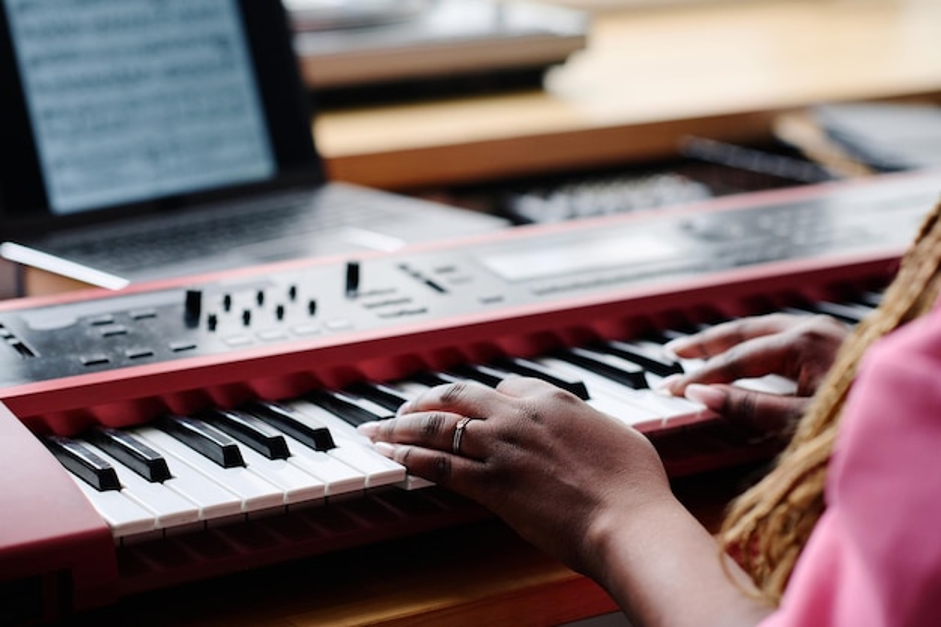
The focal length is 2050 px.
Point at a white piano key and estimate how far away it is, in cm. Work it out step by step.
Position in the image: (223, 475)
Edges: (145, 432), (283, 505)
Apparent size = sqrt((283 - 145)^2 + (505 - 432)^2) = 156 px
Actual size: about 10.3 cm
Distance = focal length * actual size / apparent size = 2050 * 10.3 / 156 = 135.4 cm
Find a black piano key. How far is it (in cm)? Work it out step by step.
Position in the image: (606, 366)
Edges: (561, 351), (648, 385)
Apparent size = sqrt((648 - 561)^2 + (385 - 351)^2) = 93 px
Actual size: about 7.1 cm
Distance = focal length * actual size / apparent size = 2050 * 7.1 / 93 = 156.5 cm
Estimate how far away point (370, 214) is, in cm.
189.8
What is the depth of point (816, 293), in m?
1.735
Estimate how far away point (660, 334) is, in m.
1.657
